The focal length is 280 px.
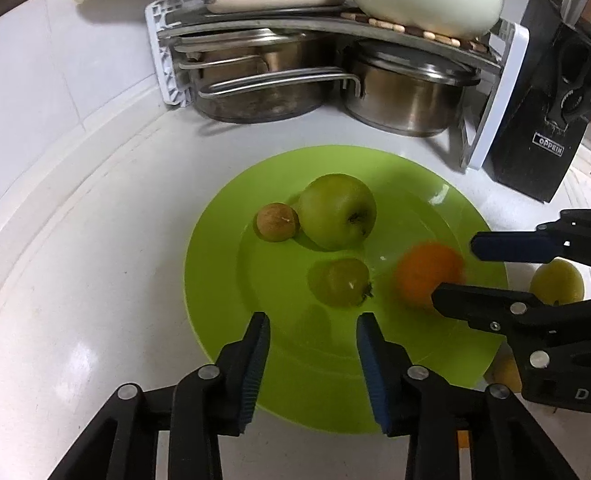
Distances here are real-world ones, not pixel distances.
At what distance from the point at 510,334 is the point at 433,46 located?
0.713 feet

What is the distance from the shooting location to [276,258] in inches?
7.41

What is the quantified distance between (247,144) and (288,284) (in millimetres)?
176

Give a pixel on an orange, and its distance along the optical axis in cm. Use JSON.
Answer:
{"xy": [426, 272], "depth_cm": 14.5}

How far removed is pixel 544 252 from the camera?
0.350 feet

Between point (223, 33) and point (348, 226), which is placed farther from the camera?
point (223, 33)

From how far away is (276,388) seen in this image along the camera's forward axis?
0.417 feet

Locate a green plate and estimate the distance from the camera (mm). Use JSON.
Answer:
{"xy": [444, 222], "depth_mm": 197}

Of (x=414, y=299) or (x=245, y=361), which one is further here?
(x=414, y=299)

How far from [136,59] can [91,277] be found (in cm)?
28.8

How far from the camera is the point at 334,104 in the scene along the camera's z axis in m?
0.34

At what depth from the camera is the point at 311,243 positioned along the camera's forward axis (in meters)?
0.19

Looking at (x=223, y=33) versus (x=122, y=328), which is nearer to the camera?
(x=122, y=328)

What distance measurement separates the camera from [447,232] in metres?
0.19

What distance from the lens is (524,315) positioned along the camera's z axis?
76 mm

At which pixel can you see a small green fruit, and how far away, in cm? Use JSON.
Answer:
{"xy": [344, 281], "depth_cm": 15.6}

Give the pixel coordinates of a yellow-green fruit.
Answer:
[556,281]

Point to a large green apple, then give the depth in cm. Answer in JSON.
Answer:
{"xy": [338, 210], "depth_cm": 16.0}

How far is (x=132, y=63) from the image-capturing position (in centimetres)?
27.2

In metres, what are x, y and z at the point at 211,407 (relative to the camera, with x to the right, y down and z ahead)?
(-0.024, 0.047, 0.067)

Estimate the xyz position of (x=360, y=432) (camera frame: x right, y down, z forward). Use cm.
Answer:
(3.0, 9.2, 10.9)

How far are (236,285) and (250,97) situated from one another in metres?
0.21

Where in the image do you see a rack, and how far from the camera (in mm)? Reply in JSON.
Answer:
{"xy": [316, 25], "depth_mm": 196}
